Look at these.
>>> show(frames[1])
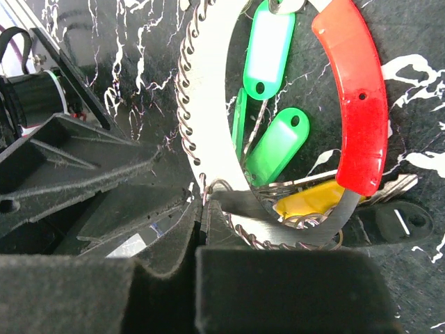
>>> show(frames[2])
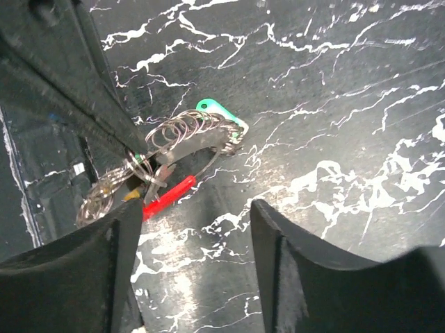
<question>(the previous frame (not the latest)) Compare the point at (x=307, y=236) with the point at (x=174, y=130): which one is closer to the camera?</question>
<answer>the point at (x=307, y=236)</answer>
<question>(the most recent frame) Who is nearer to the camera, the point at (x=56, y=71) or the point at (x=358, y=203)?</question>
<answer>the point at (x=56, y=71)</answer>
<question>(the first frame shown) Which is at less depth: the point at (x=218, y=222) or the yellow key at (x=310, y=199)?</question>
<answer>the point at (x=218, y=222)</answer>
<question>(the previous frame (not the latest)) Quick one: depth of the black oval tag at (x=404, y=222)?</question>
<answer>approx. 13.8 centimetres</answer>
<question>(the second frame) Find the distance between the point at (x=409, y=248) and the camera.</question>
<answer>approx. 27.2 centimetres</answer>
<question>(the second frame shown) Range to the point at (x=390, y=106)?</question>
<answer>approx. 28.5 centimetres</answer>
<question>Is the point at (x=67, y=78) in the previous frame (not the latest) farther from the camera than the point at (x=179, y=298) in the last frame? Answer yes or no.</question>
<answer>yes</answer>
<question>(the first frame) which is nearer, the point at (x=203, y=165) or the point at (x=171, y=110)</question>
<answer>the point at (x=203, y=165)</answer>
